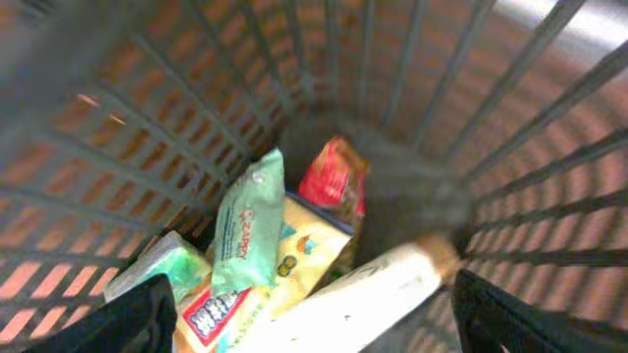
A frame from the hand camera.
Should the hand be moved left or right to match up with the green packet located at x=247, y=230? left
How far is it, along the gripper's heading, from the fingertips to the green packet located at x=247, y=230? 6.3 inches
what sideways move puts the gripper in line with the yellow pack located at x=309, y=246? 0.2 inches left
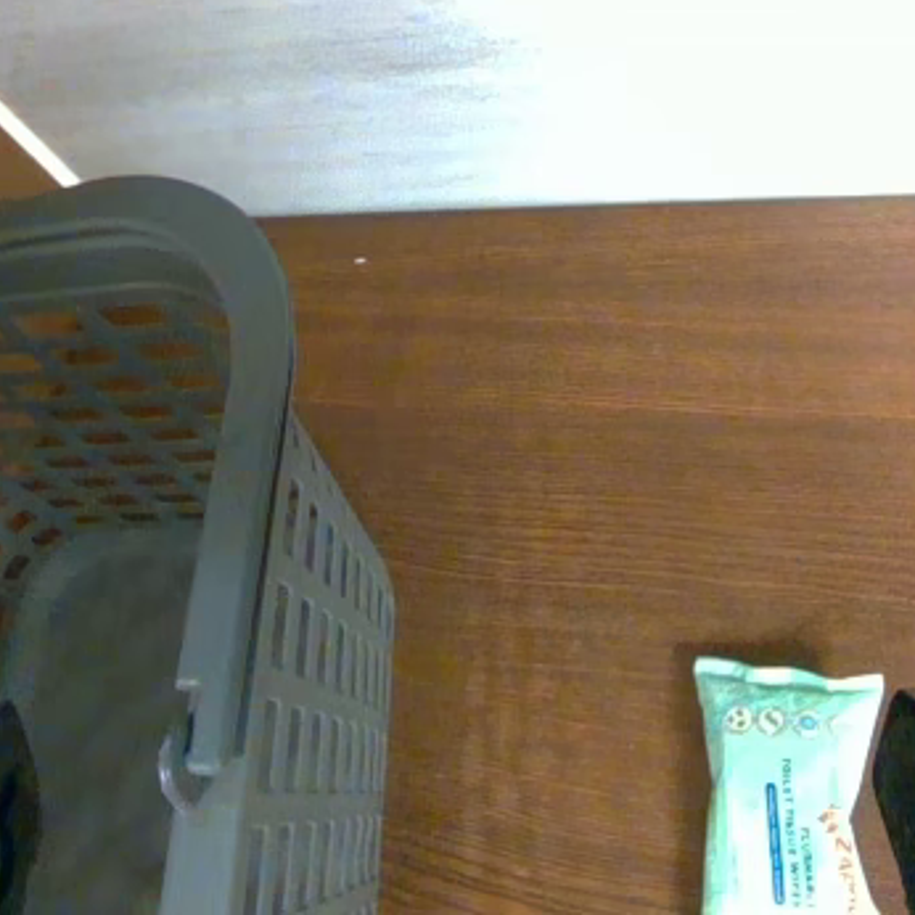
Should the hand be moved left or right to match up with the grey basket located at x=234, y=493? left
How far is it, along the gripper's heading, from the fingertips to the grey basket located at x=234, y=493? 4.6 inches
